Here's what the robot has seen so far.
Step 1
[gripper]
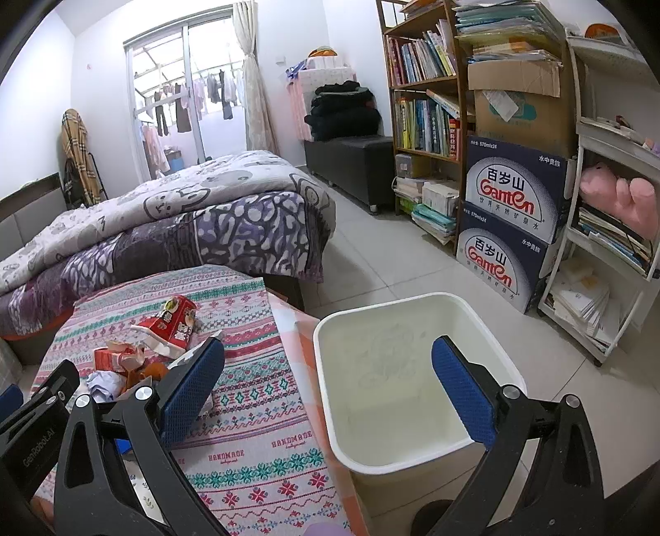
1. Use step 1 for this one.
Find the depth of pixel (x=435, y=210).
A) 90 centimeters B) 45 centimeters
A) 90 centimeters
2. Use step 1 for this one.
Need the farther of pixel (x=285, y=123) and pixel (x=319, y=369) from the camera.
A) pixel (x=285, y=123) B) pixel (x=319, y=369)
A) pixel (x=285, y=123)
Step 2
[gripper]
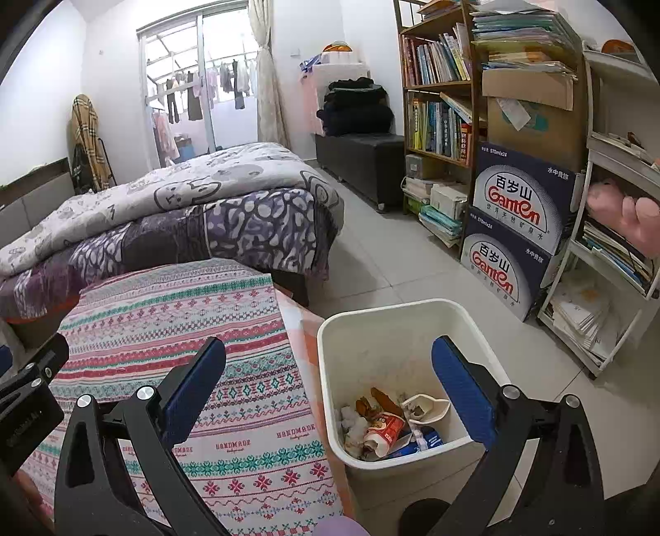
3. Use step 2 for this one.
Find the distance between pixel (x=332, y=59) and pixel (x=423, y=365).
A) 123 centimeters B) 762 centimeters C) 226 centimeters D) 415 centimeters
C) 226 centimeters
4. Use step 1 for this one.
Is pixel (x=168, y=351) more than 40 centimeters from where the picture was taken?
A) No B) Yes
A) No
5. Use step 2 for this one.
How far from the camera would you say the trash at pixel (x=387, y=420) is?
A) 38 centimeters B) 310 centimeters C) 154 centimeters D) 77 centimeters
A) 38 centimeters
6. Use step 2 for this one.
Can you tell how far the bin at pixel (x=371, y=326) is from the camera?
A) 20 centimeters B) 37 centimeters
B) 37 centimeters
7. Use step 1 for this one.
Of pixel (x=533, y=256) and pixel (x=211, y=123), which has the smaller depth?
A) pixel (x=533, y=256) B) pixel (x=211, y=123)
A) pixel (x=533, y=256)
